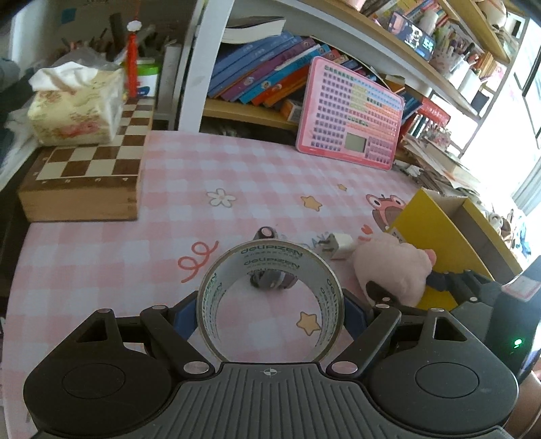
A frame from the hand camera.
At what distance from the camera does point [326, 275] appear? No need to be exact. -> 13 centimeters.
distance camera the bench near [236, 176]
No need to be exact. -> 37 centimeters.
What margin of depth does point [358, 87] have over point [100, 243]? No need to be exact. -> 28 centimeters.
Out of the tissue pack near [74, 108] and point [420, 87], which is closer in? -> The tissue pack near [74, 108].
